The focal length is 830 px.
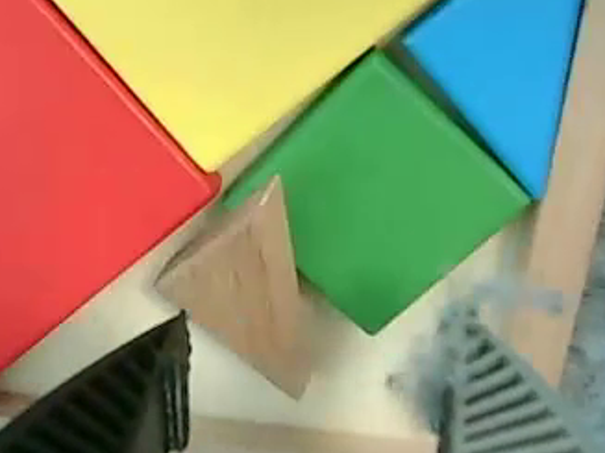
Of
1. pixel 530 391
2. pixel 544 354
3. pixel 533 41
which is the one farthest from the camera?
pixel 544 354

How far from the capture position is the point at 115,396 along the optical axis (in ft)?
0.348

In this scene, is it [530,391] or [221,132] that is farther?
[221,132]

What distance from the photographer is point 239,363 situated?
0.159 meters

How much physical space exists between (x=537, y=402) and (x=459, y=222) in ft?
0.137

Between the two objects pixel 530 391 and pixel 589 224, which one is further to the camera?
pixel 589 224

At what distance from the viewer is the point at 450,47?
125 mm

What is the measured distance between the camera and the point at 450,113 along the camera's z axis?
0.131 metres

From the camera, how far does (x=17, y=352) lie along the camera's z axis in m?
0.152

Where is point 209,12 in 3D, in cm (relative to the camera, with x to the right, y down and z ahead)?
(-1.4, -3.2, 12.4)

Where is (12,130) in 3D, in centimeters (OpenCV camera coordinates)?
(-4.8, -1.6, 13.3)

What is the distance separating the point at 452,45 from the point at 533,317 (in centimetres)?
4.9

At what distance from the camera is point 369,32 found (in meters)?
0.125

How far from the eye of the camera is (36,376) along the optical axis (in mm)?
162

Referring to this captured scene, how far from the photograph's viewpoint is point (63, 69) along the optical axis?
0.129m

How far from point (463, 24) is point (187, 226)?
5.7cm

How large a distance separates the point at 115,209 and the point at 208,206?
1.6cm

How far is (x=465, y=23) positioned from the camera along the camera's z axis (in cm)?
12.4

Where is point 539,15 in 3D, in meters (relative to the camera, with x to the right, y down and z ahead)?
(0.034, -0.030, 0.123)

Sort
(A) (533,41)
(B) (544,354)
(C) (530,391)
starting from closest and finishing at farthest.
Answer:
(C) (530,391) → (A) (533,41) → (B) (544,354)

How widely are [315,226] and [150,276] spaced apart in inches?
1.34

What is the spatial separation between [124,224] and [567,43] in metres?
0.075

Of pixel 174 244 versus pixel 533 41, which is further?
pixel 174 244
